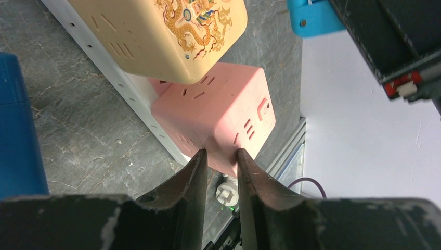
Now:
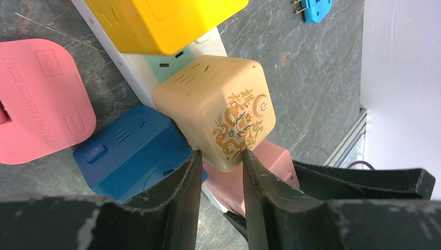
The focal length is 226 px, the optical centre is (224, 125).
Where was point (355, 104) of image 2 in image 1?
[296, 111]
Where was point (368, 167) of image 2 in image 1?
[307, 178]
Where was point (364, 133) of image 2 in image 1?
[303, 142]
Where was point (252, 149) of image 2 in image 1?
moved
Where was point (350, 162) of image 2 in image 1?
[292, 175]
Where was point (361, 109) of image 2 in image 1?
[300, 117]
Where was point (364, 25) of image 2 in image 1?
hidden
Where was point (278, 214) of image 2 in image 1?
on the gripper
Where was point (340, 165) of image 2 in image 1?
[280, 176]
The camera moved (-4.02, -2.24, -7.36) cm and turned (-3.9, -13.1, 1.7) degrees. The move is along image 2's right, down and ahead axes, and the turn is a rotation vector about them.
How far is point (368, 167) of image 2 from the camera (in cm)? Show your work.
Same point in image 1: (307, 178)
Lens distortion: small
Corrected for the turn = (307, 178) rotated by (3.9, 13.1, -1.7) degrees = (372, 164)
Shift in x = 372 - 368 = 4 px, too small to triangulate
Estimated depth ≈ 67.9 cm
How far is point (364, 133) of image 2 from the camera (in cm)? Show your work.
Same point in image 1: (303, 142)
Lens distortion: small
Corrected for the turn = (303, 142) rotated by (3.9, 13.1, -1.7) degrees = (367, 124)
Shift in y = 124 - 133 = -9 px, too small to triangulate
Estimated depth ≈ 61.9 cm
